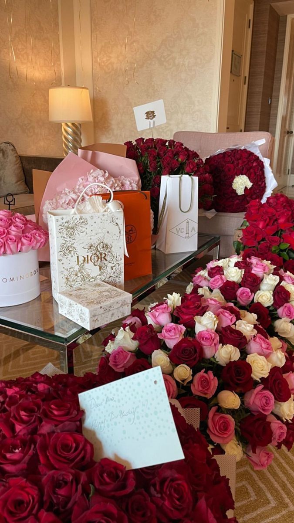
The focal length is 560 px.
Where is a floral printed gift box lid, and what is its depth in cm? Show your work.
Position in the image: (94, 304)
Endpoints: (59, 305), (131, 303)
Span in the image = sqrt((131 - 59)^2 + (305 - 303)^2) = 72 px
Real span ≈ 21.2 cm
Distance from the camera = focal length * real span / span in the image = 560 * 21.2 / 72 = 164.9 cm
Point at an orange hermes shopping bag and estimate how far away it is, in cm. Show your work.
Position in the image: (136, 232)
Endpoints: (134, 190), (138, 277)
Span in the image = sqrt((138 - 134)^2 + (277 - 190)^2) = 87 px
Real span ≈ 30.1 cm
Distance from the camera = focal length * real span / span in the image = 560 * 30.1 / 87 = 193.7 cm
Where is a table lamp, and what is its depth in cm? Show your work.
Position in the image: (70, 114)
Endpoints: (68, 86), (72, 152)
Span in the image = sqrt((72 - 68)^2 + (152 - 86)^2) = 66 px
Real span ≈ 53.7 cm
Distance from the camera = focal length * real span / span in the image = 560 * 53.7 / 66 = 455.6 cm
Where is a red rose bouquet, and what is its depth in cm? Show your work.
Position in the image: (166, 165)
Endpoints: (124, 144), (212, 191)
Span in the image = sqrt((212 - 124)^2 + (191 - 144)^2) = 100 px
Real span ≈ 40.3 cm
Distance from the camera = focal length * real span / span in the image = 560 * 40.3 / 100 = 225.7 cm
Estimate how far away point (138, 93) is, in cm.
487.0
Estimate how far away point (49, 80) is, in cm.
502.1
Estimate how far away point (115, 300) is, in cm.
163.7
